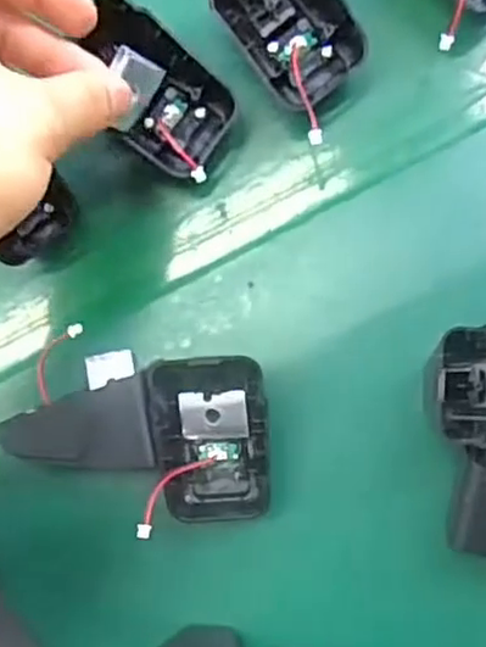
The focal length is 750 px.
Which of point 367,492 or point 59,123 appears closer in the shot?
point 59,123

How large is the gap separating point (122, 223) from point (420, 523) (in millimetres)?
188

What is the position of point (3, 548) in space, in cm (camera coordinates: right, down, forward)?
(-10.8, 10.2, 33.0)

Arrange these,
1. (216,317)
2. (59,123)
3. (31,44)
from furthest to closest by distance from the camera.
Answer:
(216,317)
(31,44)
(59,123)

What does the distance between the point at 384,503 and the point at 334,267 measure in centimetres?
10.3

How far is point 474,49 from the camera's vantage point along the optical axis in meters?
0.333

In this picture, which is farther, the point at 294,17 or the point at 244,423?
the point at 294,17

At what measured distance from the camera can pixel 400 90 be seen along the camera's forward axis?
0.340 m

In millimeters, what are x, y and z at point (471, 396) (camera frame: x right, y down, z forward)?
(93, 30, 298)

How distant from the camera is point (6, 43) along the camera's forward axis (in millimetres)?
290

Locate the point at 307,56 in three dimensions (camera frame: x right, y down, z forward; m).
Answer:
(0.028, -0.110, 0.334)

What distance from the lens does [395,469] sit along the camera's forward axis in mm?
307

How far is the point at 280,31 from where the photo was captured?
335 millimetres

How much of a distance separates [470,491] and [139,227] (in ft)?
0.615

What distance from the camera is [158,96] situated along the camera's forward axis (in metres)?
0.338

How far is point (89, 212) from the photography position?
0.349 meters

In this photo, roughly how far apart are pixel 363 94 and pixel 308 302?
0.314 feet

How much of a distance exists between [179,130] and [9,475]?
169 millimetres

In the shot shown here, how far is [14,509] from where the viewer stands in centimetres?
33.3

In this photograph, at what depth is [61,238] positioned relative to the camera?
349mm

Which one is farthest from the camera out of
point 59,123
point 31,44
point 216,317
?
point 216,317

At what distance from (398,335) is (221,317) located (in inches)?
2.98

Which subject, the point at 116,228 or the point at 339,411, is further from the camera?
the point at 116,228
